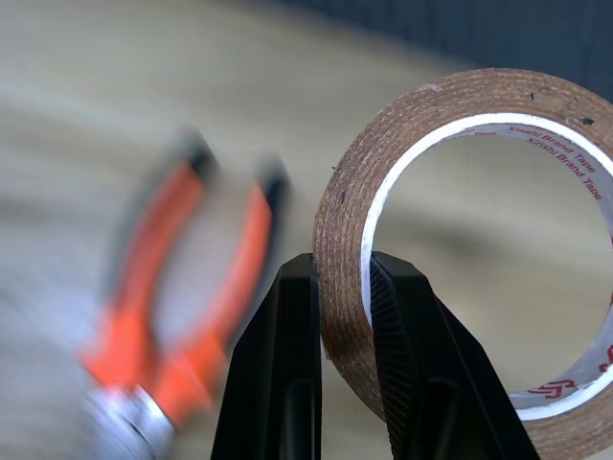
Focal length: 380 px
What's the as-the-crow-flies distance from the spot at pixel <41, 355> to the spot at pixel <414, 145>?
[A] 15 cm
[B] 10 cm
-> [A] 15 cm
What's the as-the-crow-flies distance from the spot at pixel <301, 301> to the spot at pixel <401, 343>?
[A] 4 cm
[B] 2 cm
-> [B] 2 cm
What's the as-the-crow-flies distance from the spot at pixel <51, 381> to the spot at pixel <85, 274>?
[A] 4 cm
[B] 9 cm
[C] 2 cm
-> [A] 4 cm
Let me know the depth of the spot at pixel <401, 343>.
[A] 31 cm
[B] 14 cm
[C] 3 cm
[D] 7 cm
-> [D] 7 cm
